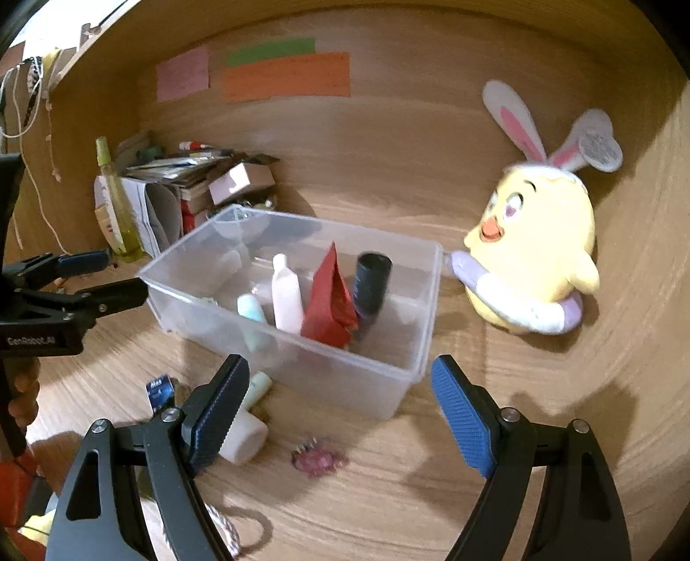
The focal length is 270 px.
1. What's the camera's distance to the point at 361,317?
around 22 cm
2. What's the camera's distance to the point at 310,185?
around 39 cm
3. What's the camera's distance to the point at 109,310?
around 12 cm
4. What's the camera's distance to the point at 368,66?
around 27 cm
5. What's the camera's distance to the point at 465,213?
around 34 cm
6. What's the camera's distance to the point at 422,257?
around 27 cm
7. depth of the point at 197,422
around 6 cm
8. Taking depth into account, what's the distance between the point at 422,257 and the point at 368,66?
around 25 cm
